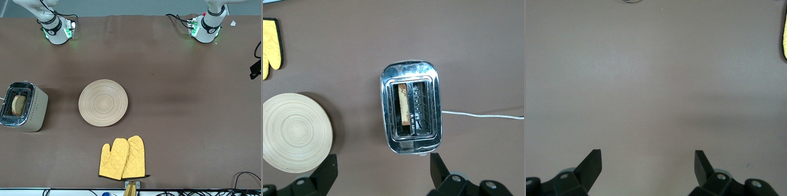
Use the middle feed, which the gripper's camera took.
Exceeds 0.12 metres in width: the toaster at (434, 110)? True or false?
true
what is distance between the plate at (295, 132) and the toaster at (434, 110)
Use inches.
20.6 inches
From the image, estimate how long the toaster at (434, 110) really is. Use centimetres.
24.9 centimetres
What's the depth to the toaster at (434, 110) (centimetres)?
41.8 centimetres
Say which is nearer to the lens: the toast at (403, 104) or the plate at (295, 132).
the toast
